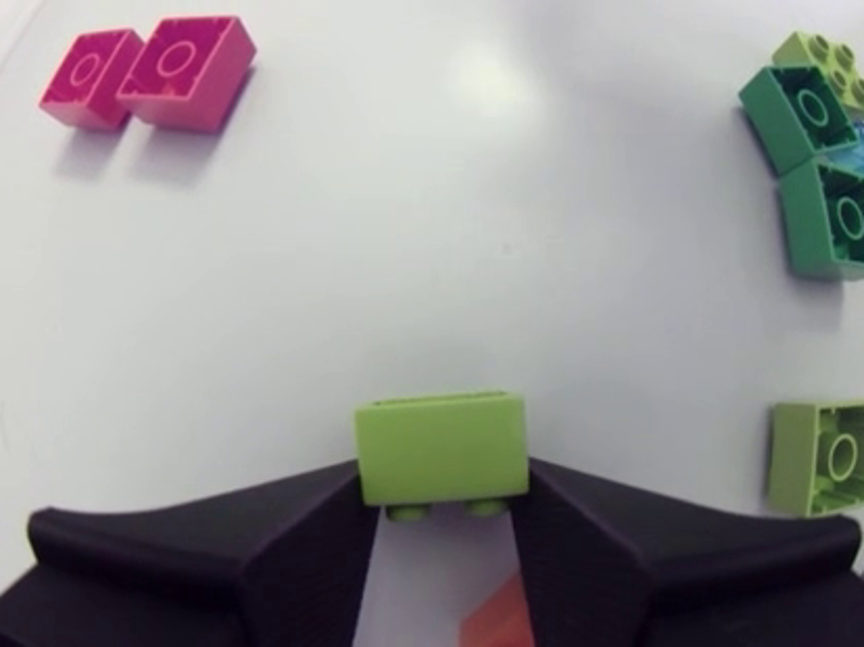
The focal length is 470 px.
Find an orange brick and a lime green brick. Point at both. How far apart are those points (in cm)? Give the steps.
Orange brick: at (506, 645), depth ~ 9.1 cm
Lime green brick: at (445, 447), depth ~ 8.5 cm
Gap across the image ~ 5.2 cm
Depth gap = 9.1 - 8.5 = 0.6 cm
Total distance = sqrt(gap across the image**2 + depth gap**2) = sqrt(5.2**2 + 0.6**2) = 5.2 cm
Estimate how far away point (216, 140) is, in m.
0.124
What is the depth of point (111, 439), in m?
0.117
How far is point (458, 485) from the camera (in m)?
0.085
